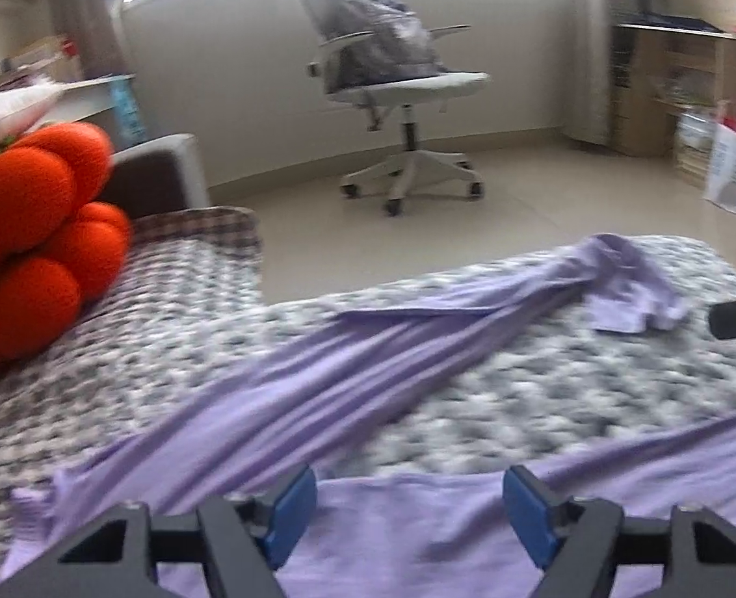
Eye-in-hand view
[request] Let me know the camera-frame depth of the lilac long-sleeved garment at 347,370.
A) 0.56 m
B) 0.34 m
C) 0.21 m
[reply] B
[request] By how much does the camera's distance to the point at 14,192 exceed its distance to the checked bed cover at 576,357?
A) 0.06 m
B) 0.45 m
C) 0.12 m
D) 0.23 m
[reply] C
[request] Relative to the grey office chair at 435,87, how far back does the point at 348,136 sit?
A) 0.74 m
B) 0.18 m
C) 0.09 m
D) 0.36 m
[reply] A
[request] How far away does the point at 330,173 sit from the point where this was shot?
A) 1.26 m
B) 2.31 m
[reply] B
